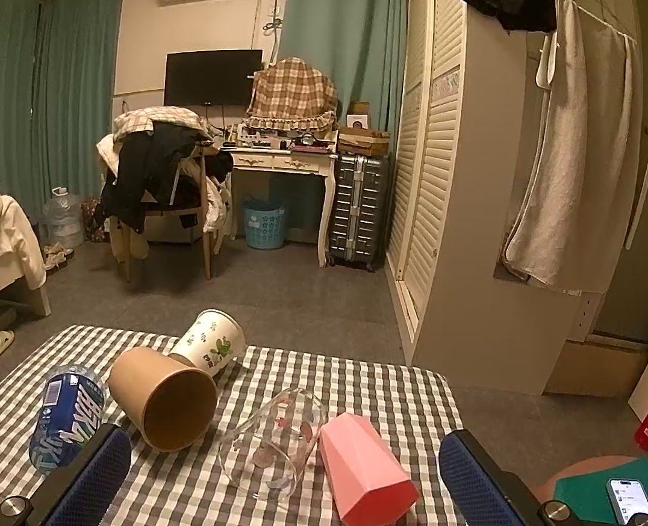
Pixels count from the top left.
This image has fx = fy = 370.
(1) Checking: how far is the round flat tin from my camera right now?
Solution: The camera can't see the round flat tin from here.
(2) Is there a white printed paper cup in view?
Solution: Yes
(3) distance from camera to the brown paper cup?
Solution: 33.7 cm
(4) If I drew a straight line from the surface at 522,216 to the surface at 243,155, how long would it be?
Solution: 164.4 cm
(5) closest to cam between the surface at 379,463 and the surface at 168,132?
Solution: The surface at 379,463
